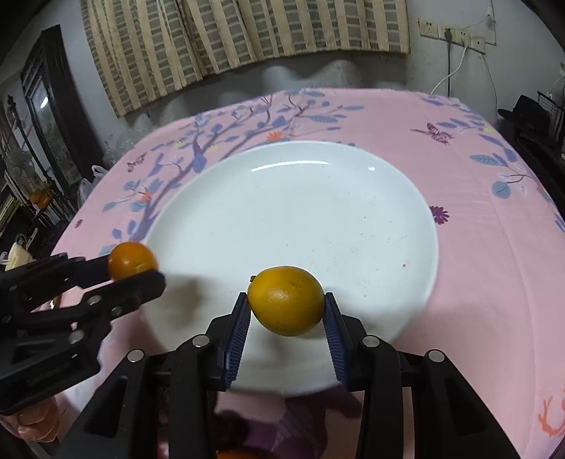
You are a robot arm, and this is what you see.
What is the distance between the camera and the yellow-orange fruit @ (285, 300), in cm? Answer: Estimated at 10.1 cm.
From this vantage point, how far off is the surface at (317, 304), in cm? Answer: Roughly 10.5 cm from the viewpoint.
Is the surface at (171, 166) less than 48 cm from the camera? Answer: yes
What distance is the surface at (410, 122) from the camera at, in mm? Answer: 312 mm from the camera.
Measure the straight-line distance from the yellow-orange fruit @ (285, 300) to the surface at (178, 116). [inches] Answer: Close to 47.4 in.
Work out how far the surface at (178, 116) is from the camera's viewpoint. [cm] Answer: The surface at (178, 116) sits about 97.7 cm away.
